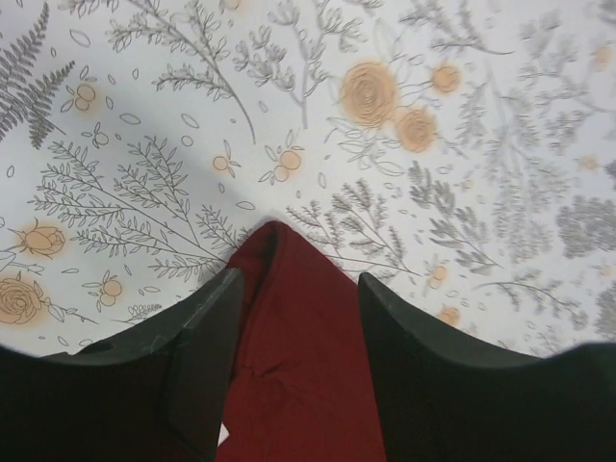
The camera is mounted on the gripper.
1. Would the table cloth near x=430, y=139 get closer to the centre if the camera's view shifted right?
yes
2. Which half of the picture (left or right) would you mask so that the part of the table cloth near x=430, y=139 disappears?
right
